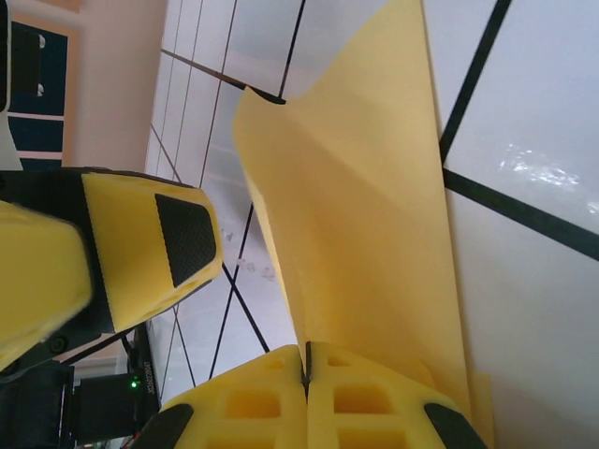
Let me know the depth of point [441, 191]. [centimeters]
The depth is 8.8 cm.

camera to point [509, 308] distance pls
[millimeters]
Approximately 73 mm.

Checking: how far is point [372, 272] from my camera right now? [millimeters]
About 106 mm.

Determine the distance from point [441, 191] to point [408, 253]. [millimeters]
Looks like 18 mm.

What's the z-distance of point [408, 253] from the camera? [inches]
That's 3.8 in.

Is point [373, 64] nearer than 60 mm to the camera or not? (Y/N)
N

